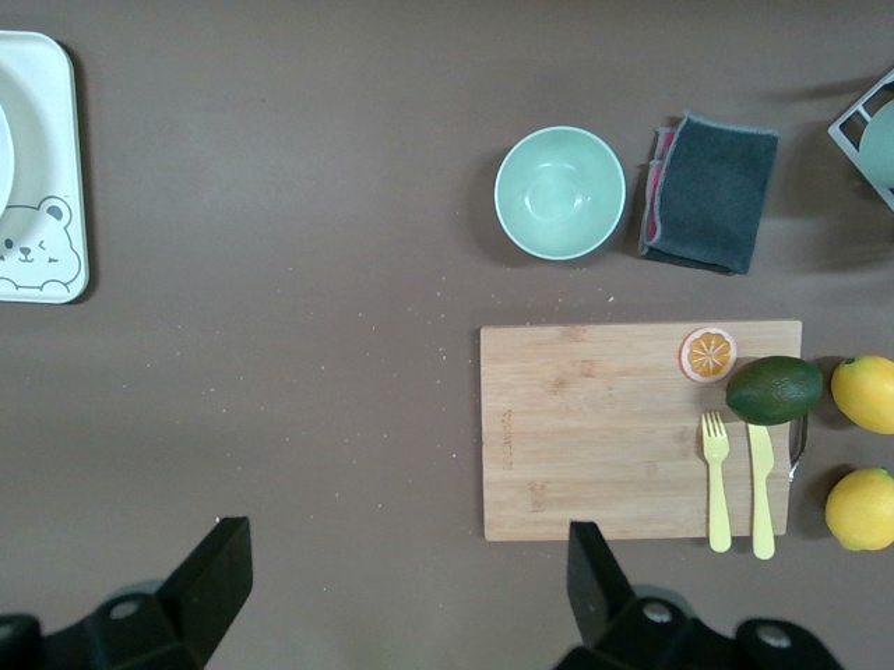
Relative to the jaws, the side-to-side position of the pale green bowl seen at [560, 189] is 12.3 centimeters right.
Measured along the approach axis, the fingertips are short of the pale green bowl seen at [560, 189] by 38.5 centimeters.
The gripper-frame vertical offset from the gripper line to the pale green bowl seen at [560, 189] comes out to 16.1 centimeters up.
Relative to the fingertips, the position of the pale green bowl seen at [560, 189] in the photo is higher.
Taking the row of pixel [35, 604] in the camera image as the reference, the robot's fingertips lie above it.
